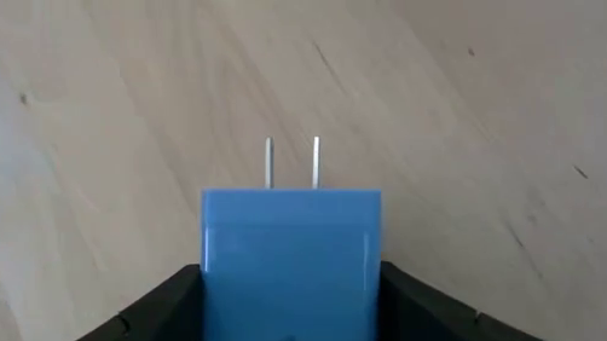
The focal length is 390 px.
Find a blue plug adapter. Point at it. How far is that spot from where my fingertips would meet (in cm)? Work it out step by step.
Where the fingertips would meet: pixel (291, 282), depth ~ 10.9 cm
Blue plug adapter: pixel (290, 301), depth ~ 9.1 cm
Ahead = object depth - fingertip depth = 9.1 - 10.9 = -1.8 cm
Right of the fingertips ~ -0.2 cm
Down from the fingertips ~ 0.1 cm
Straight-line distance = sqrt(ahead**2 + right**2 + down**2) = sqrt((-1.8)**2 + (-0.2)**2 + 0.1**2) = 1.8 cm
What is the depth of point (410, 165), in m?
0.12
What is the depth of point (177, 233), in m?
0.14
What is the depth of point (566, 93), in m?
0.11
